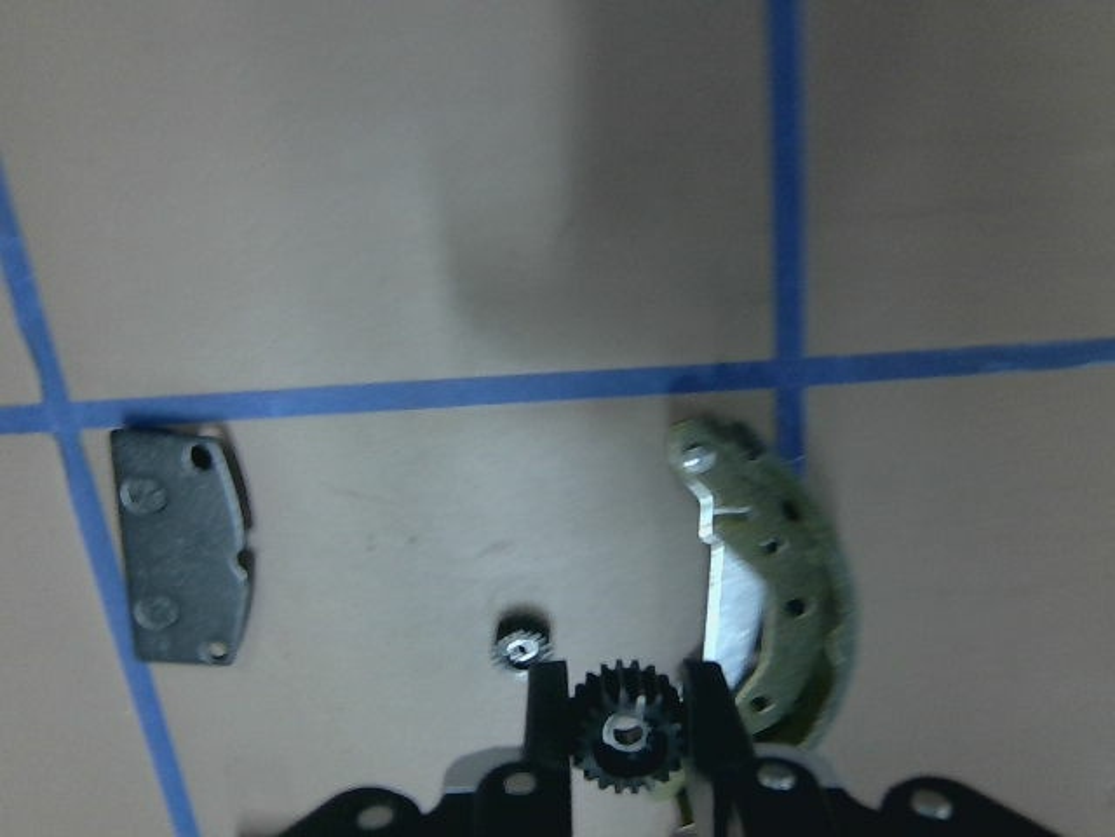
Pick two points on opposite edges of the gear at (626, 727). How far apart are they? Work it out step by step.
True size ~ 1.8 cm
Edges: (574, 727), (682, 727)
Apparent size = 682 - 574 = 108 px
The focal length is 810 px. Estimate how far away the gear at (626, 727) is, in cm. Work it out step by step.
Distance = focal length * true size / apparent size = 810 * 1.8 / 108 = 13.5 cm
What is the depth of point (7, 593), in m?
0.291
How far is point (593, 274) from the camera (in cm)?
25.7
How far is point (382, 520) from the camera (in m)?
0.285
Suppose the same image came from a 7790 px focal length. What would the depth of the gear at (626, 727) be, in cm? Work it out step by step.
Distance = focal length * true size / apparent size = 7790 * 1.8 / 108 = 129.8 cm
